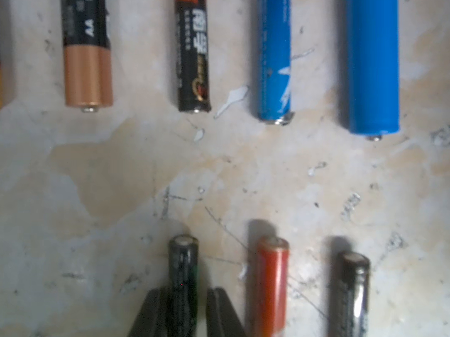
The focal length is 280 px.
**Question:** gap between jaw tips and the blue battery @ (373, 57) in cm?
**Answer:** 9.4 cm

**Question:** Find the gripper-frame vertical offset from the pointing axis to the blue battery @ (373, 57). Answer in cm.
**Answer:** up by 7.2 cm

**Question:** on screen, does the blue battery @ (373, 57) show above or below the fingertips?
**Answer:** above

